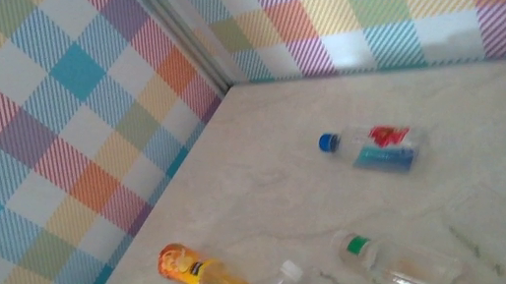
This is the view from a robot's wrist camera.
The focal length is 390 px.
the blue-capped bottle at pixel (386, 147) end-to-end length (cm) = 15.4
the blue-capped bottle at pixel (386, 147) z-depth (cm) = 52.7
